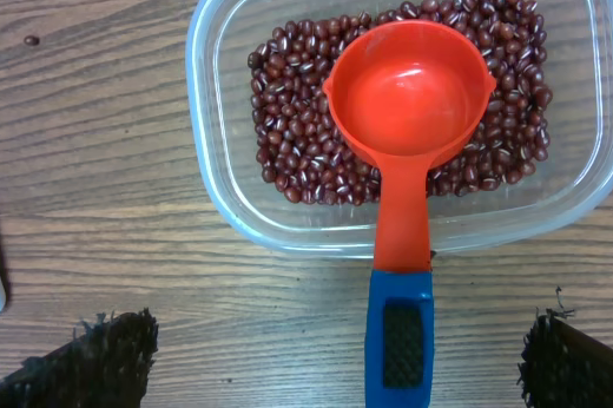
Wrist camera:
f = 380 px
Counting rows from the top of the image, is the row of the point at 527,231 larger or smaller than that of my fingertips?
Smaller.
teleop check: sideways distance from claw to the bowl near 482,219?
5.2 centimeters right.
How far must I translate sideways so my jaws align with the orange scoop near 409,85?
2.8 centimeters right.
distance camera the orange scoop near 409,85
17.0 centimeters.
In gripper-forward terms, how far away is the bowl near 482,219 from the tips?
5.6 centimeters.
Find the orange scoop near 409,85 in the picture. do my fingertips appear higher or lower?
Lower.
